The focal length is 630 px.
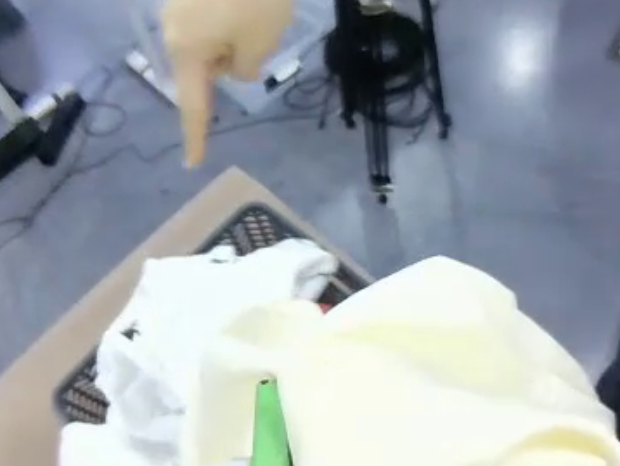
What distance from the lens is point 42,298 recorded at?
1.804 metres

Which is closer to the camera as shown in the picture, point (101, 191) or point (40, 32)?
point (101, 191)

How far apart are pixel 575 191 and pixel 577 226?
118 millimetres

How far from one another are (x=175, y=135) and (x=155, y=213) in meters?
0.299

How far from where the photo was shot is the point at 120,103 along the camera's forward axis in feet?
7.102

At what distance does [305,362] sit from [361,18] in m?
1.244

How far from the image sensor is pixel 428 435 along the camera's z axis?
10.4cm

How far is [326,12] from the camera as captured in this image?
2.006 meters

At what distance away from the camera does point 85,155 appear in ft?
6.770

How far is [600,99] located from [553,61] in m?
0.216

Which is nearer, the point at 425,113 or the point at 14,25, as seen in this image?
the point at 425,113

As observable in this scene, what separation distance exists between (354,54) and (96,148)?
95.0cm

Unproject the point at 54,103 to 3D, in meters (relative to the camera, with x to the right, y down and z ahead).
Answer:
(-0.938, -0.483, 2.158)

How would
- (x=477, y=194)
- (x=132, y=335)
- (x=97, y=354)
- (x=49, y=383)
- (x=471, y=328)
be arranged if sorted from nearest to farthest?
(x=471, y=328), (x=132, y=335), (x=97, y=354), (x=49, y=383), (x=477, y=194)

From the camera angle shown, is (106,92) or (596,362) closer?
(596,362)

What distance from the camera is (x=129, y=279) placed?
2.556 feet

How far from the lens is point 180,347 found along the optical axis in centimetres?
48.1

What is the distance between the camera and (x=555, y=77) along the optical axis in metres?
1.943

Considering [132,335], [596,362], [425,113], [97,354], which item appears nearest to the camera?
[132,335]

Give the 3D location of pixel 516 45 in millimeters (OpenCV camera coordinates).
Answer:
(707, -651, 2031)

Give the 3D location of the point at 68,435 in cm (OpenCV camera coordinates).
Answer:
(-22.7, 18.6, 53.8)

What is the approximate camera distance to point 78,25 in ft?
8.049

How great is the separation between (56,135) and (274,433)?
2.165m
